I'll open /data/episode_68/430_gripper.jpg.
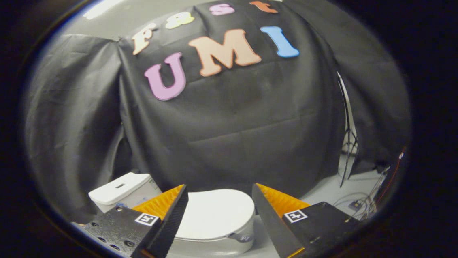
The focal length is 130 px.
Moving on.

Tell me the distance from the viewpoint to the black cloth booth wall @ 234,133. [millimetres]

570

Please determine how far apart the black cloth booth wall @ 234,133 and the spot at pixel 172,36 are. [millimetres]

726

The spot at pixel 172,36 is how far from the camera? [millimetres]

511

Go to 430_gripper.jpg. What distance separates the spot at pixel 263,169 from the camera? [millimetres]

580

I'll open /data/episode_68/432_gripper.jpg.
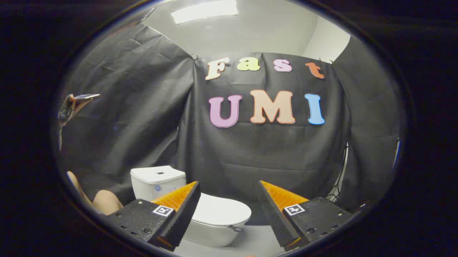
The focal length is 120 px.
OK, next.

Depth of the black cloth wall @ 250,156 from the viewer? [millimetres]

719

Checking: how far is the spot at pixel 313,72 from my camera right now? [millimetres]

699

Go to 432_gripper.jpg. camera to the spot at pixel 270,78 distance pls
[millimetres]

779

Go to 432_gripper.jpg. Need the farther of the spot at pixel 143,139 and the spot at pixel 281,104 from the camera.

spot at pixel 281,104

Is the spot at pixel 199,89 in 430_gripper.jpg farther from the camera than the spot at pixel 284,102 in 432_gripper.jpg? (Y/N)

N.

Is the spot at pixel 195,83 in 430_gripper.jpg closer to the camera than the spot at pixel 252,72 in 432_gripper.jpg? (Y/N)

Y.

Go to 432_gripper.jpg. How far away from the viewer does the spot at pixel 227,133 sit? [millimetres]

777

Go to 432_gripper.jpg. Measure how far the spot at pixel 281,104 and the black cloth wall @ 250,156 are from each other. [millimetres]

461

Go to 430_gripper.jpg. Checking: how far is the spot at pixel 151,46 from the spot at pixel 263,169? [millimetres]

1027

